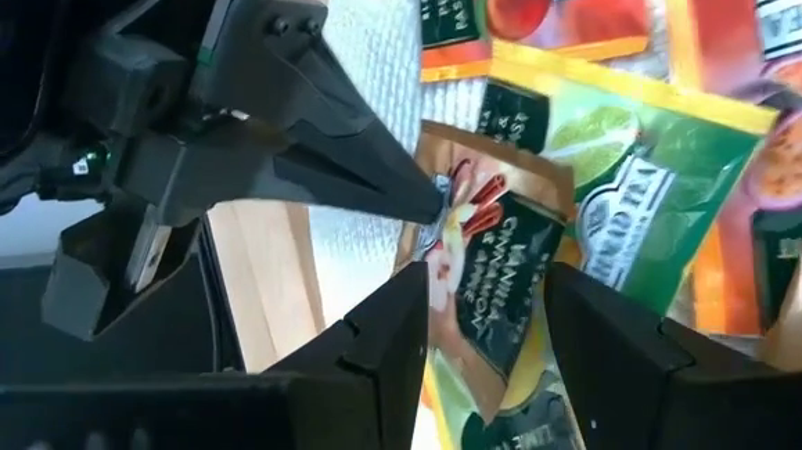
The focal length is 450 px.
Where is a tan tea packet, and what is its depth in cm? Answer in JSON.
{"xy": [488, 248], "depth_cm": 13.0}
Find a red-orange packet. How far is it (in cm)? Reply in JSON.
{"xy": [551, 0], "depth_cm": 11.8}
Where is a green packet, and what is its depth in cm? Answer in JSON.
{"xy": [657, 140], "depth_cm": 9.8}
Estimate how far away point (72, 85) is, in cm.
10.8
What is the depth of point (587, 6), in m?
0.111
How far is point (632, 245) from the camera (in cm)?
10.0
